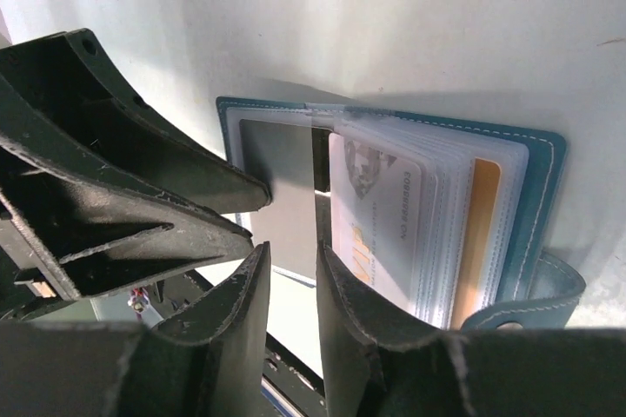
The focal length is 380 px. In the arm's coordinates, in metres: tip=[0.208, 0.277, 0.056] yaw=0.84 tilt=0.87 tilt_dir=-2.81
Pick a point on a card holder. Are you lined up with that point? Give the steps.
Card holder: pixel (529, 306)
Going straight down, the gripper lands at: (340, 224)
Gap right in the image: about 0.079 m
Gap up in the image: about 0.013 m, after correcting for the viewing angle (in raw pixels, the point is below the landing spot)
Image right, in the arm's axes = (cos(yaw), sin(yaw)) = (cos(0.84), sin(0.84)) = (0.667, 0.745)
Image up, in the arm's axes = (-sin(yaw), cos(yaw)) = (-0.745, 0.667)
Move = gap right * image right + gap up * image up = 0.079 * (0.667, 0.745) + 0.013 * (-0.745, 0.667) = (0.043, 0.068) m
Target = tip + move = (0.208, 0.277) + (0.043, 0.068) = (0.251, 0.345) m
Distance to move = sqrt(0.043^2 + 0.068^2) = 0.080 m
Lined up (within 0.02 m)? 0.080 >= 0.02, so no
